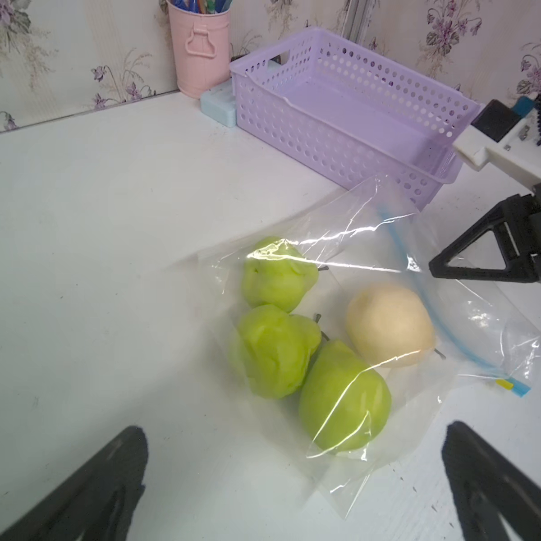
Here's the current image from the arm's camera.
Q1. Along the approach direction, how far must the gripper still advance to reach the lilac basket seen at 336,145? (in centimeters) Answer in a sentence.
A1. The approach-axis offset between the TCP and the lilac basket seen at 336,145 is 37.2 centimeters.

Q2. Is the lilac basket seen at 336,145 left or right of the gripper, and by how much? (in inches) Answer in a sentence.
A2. The lateral move that lines the hand up with the lilac basket seen at 336,145 is 2.1 inches right.

